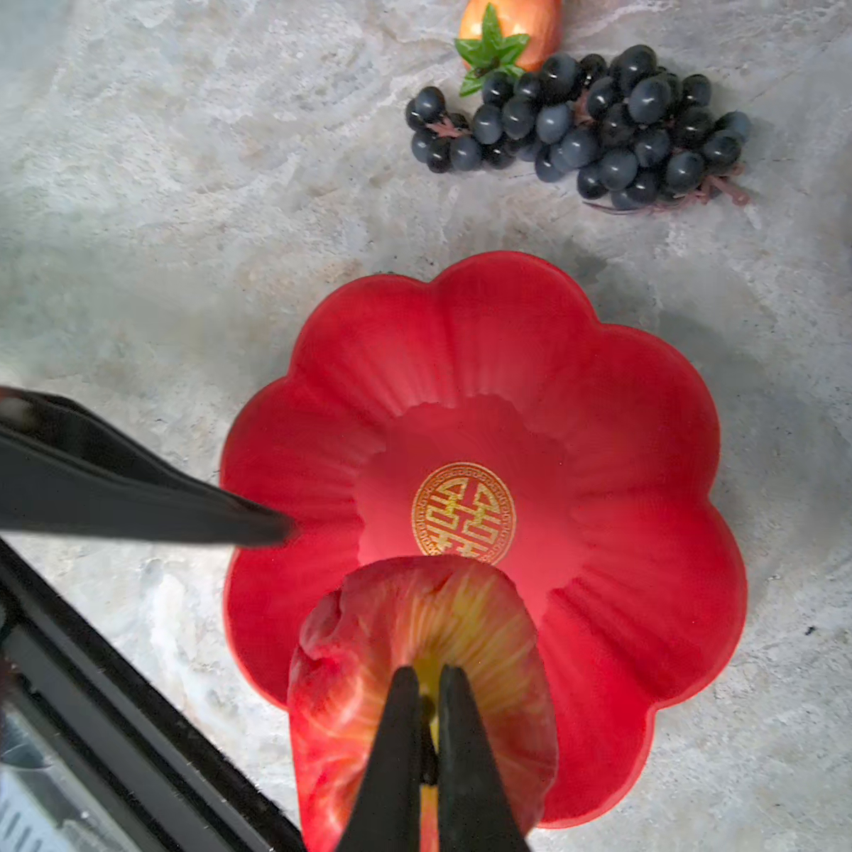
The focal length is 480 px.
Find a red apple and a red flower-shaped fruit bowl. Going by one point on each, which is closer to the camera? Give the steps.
Red apple: at (424, 613), depth ≈ 10.1 cm
Red flower-shaped fruit bowl: at (500, 430), depth ≈ 27.8 cm
Depths: 10.1 < 27.8
Answer: red apple
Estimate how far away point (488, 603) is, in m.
0.105
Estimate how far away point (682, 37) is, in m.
0.287
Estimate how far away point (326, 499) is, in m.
0.285
